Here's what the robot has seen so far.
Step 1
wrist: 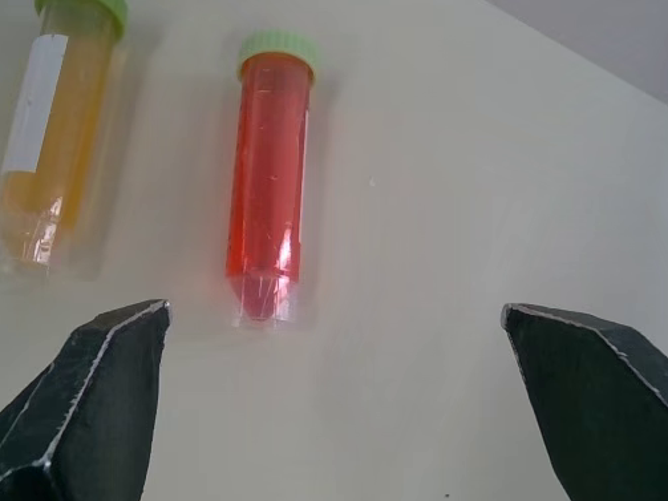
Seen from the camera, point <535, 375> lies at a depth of 9 centimetres.
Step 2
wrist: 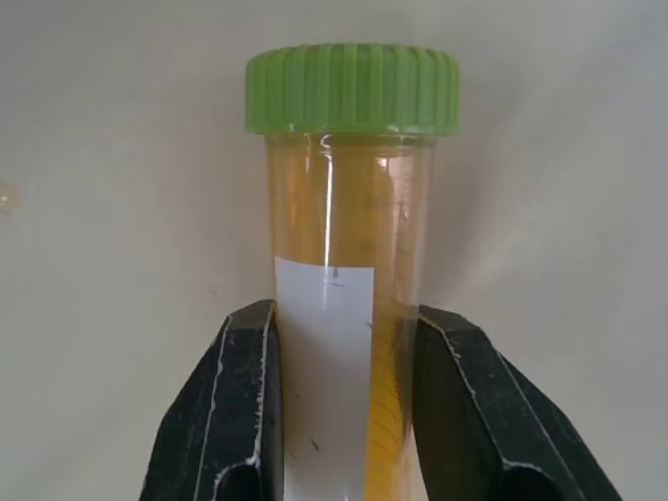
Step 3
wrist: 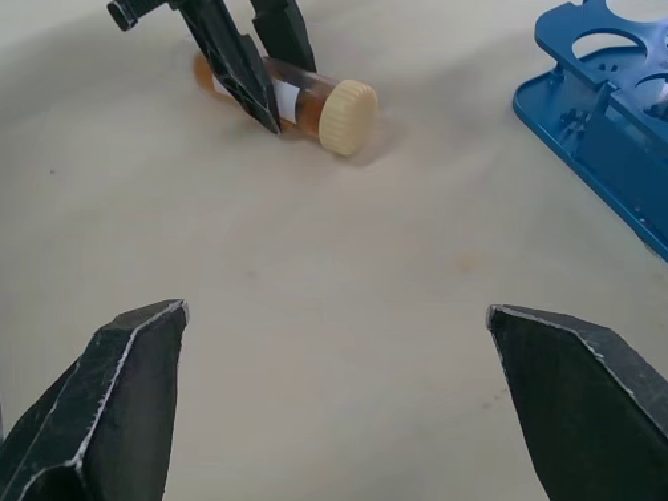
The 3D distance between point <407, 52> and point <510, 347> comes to 25 centimetres.
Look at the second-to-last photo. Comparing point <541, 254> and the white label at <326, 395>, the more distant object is point <541, 254>.
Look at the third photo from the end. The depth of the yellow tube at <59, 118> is 19 centimetres.
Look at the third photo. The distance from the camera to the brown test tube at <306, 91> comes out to 25 centimetres.
